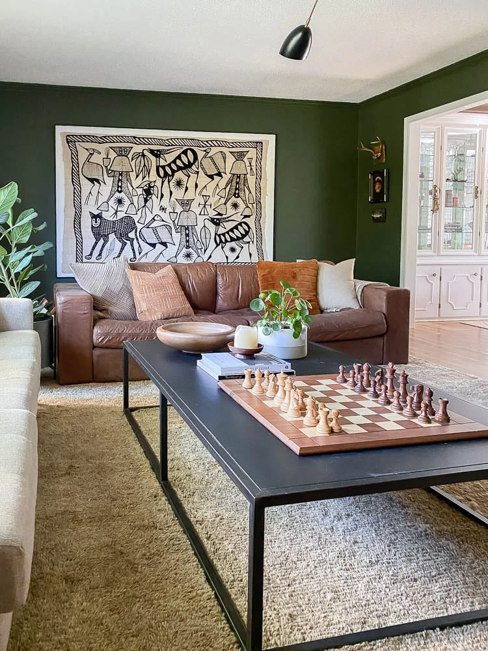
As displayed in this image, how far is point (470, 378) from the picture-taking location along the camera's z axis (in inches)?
173

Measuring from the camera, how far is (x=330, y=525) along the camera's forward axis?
210cm

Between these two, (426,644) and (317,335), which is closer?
(426,644)

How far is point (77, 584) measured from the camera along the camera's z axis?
1.71 meters

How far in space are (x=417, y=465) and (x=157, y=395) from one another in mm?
2483

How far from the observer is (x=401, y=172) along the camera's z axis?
625 centimetres

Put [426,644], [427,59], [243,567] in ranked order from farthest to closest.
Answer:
[427,59] → [243,567] → [426,644]

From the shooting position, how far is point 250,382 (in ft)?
7.25

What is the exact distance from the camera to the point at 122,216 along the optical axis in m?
6.22

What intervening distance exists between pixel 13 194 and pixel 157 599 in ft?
12.0

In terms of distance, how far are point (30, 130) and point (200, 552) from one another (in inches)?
203

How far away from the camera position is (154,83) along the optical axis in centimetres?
593

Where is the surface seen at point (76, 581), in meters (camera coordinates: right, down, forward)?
(-0.45, 0.69, 1.72)

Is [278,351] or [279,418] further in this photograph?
[278,351]

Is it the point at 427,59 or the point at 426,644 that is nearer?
the point at 426,644

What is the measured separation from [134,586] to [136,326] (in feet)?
8.35

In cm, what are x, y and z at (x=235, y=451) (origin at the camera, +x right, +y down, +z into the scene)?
(-2, 32, 161)

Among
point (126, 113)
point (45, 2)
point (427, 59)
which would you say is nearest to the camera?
point (45, 2)

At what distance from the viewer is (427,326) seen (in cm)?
697

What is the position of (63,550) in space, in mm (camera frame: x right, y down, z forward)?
(-533, 664, 1895)

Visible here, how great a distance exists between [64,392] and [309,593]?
99.6 inches

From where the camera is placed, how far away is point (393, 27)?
4414 mm

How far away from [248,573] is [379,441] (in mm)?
489
